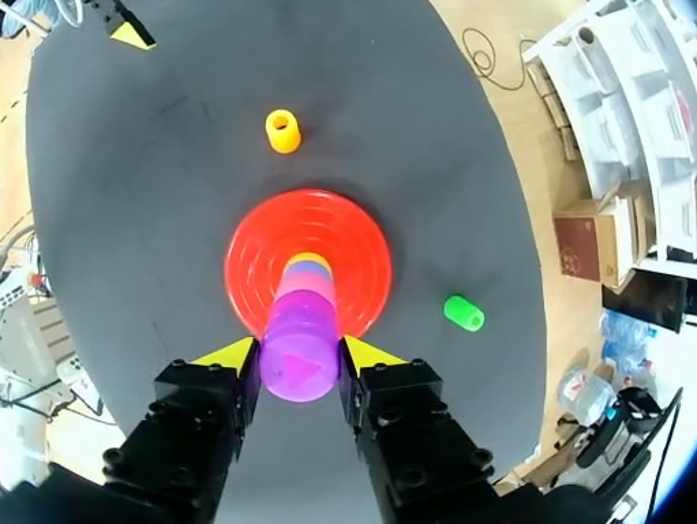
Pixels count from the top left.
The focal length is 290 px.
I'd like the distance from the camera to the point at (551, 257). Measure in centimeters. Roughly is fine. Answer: Looks like 115 cm.
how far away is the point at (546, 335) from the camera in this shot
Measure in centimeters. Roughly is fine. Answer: 35 cm.
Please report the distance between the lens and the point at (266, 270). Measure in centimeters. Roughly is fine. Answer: The point at (266, 270) sits about 27 cm away.
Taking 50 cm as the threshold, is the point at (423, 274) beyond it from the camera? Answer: no
